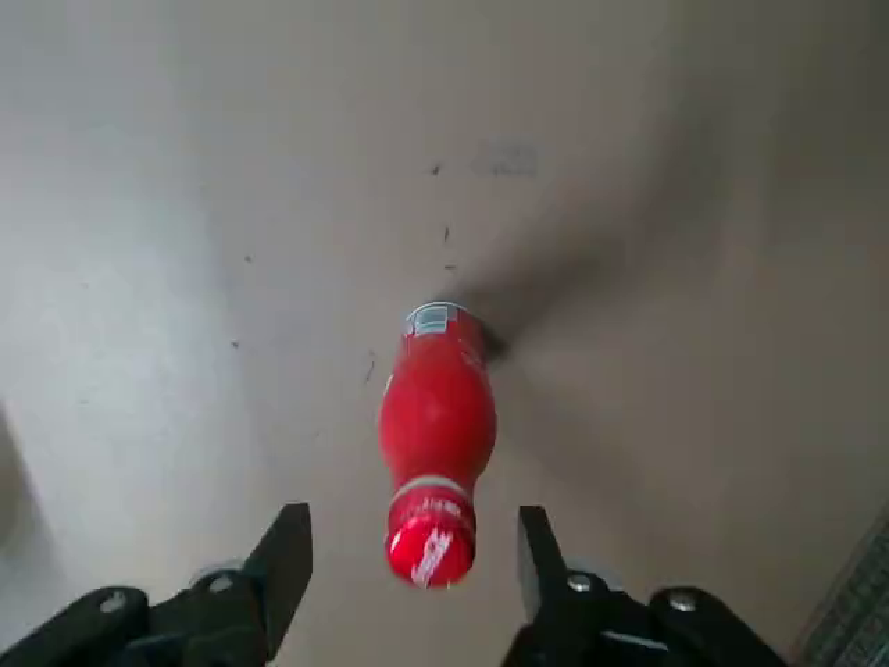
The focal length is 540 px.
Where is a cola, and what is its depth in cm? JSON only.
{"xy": [438, 418], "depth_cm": 19.4}
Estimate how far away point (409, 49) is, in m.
0.277
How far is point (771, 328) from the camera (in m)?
0.324
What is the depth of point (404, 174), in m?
0.298
